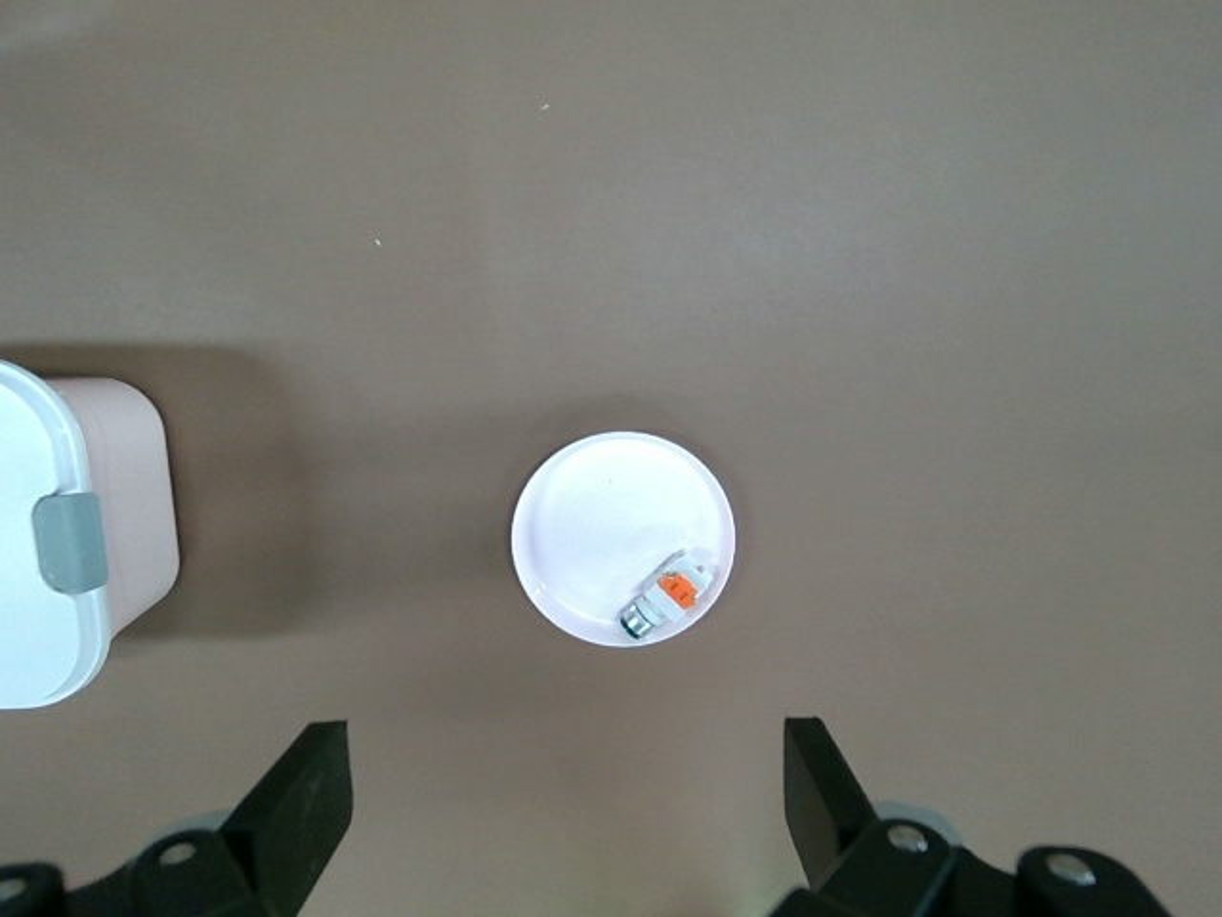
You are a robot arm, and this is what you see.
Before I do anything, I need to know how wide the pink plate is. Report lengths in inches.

7.4 inches

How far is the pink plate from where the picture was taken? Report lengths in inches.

24.5 inches

